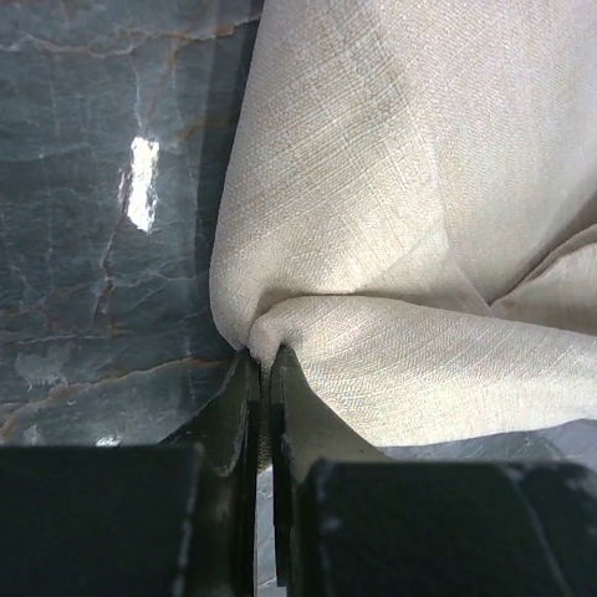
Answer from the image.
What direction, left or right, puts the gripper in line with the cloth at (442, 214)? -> right
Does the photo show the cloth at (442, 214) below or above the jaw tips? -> above
